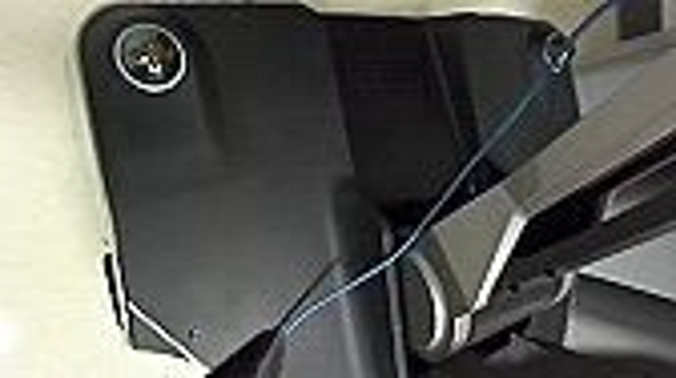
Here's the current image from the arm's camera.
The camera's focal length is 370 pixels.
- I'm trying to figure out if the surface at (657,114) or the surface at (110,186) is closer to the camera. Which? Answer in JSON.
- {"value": "surface at (657,114)"}
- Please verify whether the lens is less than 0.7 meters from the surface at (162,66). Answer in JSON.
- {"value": true}
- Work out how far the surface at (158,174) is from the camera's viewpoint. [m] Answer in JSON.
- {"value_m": 0.307}
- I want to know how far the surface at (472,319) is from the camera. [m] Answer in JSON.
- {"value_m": 0.314}
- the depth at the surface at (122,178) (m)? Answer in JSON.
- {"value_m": 0.296}
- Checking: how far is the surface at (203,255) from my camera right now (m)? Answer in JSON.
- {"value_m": 0.316}
